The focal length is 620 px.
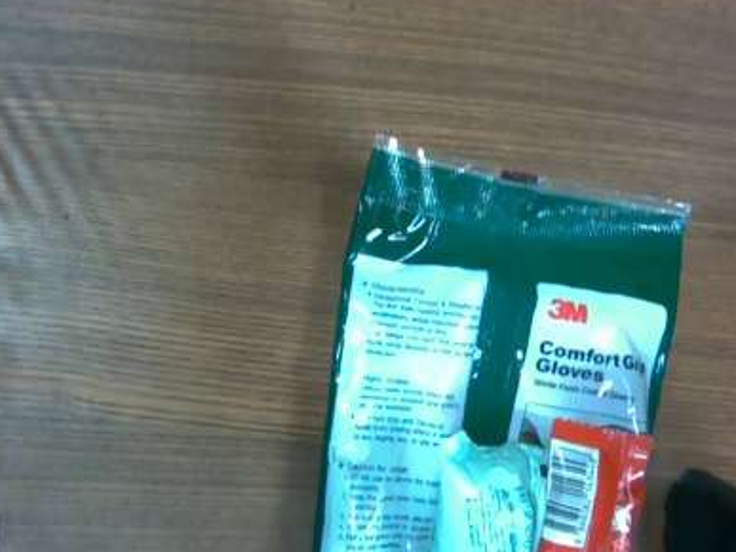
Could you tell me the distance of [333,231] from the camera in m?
0.25

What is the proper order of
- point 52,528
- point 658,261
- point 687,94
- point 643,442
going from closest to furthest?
point 643,442
point 52,528
point 658,261
point 687,94

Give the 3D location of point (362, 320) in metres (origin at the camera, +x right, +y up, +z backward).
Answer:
(-0.002, -0.017, -0.231)

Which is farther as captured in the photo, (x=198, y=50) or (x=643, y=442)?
(x=198, y=50)

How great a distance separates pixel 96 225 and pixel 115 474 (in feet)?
0.31

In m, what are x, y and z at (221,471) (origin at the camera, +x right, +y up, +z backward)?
(-0.057, -0.075, -0.234)

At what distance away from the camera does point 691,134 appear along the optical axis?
274mm

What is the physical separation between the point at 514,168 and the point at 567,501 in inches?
5.22

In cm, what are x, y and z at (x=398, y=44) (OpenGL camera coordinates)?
(1.2, 9.5, -25.7)

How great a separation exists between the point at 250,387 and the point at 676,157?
20.6cm

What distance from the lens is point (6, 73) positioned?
0.762 feet

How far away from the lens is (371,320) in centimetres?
23.1

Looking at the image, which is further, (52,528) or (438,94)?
(438,94)

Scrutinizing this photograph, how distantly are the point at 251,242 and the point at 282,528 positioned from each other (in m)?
0.11

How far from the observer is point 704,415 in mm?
266

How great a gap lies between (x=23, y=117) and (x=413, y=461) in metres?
0.20

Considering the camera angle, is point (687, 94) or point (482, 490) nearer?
point (482, 490)

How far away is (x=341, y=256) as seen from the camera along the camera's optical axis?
247 millimetres

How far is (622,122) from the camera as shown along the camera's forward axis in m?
0.27

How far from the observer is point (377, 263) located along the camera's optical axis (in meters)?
0.23

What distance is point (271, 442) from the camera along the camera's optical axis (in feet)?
0.78

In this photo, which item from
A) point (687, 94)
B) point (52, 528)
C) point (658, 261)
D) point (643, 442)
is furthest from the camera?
point (687, 94)

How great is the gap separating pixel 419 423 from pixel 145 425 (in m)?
0.10
